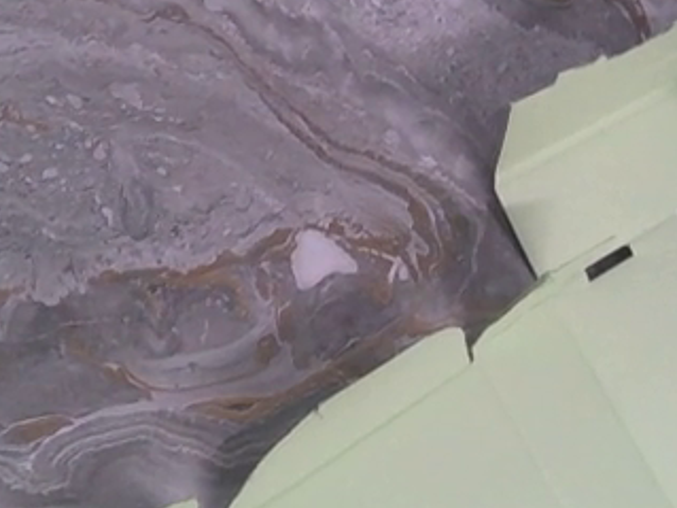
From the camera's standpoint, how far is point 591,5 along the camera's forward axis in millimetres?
349

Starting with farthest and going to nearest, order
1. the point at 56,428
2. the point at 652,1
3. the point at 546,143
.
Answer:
1. the point at 652,1
2. the point at 546,143
3. the point at 56,428

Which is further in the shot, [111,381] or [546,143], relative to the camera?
[546,143]

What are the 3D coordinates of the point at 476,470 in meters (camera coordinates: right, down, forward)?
(0.042, 0.065, 0.257)

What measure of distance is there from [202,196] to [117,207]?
0.083 ft

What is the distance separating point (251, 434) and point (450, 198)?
107 millimetres

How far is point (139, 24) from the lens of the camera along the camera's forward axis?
0.26m

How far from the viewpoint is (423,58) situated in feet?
0.98

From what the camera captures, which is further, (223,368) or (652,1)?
(652,1)

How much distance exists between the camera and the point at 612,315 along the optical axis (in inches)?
11.46

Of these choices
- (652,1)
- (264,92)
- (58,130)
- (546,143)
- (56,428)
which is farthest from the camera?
(652,1)

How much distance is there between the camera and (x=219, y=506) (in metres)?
0.22

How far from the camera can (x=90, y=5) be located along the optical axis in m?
0.25

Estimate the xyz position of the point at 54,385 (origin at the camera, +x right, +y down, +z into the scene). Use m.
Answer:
(-0.073, 0.033, 0.214)

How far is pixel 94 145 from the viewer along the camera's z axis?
238 mm

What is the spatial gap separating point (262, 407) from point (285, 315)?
0.03m

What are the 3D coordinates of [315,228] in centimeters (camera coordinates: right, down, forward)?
(-0.7, -0.8, 26.0)

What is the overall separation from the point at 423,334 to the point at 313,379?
0.04 metres

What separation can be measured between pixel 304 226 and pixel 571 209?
3.90 inches

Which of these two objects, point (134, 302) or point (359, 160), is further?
point (359, 160)

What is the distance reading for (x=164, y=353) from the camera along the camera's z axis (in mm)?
229

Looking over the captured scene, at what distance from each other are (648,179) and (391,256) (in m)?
0.10

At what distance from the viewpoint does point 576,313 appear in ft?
0.95
